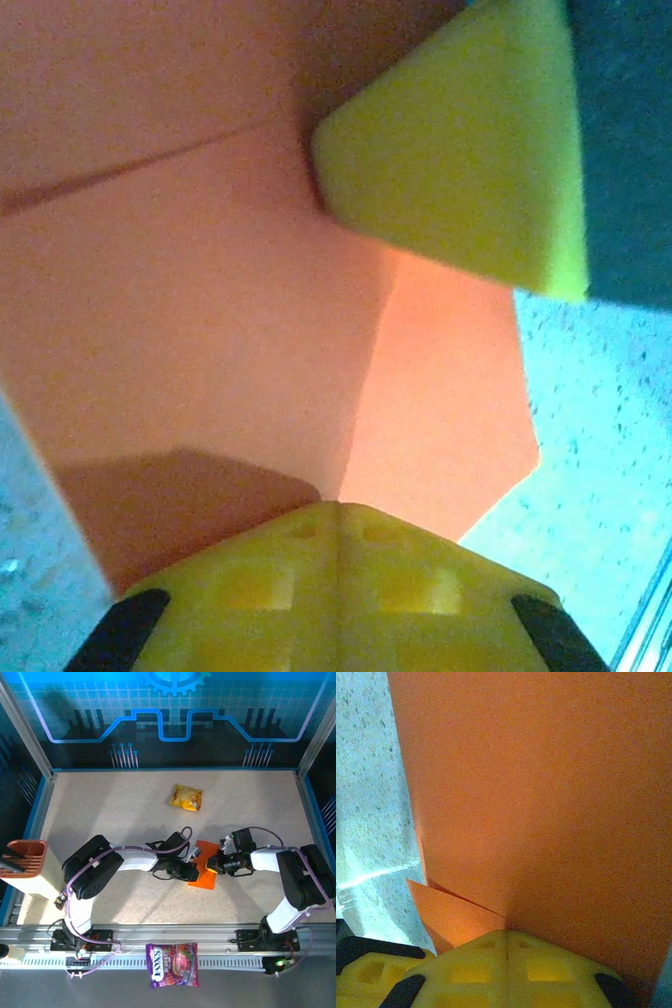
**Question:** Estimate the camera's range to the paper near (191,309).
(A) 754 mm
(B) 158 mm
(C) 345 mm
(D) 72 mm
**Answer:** D

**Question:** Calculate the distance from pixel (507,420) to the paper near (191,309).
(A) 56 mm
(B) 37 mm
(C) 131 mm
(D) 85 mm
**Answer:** D

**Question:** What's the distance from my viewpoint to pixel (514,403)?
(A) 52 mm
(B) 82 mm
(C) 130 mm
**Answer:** C

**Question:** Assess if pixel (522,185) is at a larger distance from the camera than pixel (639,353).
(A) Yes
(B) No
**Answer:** B

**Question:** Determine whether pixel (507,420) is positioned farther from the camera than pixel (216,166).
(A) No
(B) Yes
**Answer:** B

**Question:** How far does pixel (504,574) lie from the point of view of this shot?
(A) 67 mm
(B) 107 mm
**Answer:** A

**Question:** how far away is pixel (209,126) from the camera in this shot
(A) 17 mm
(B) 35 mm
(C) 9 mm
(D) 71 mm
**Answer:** D

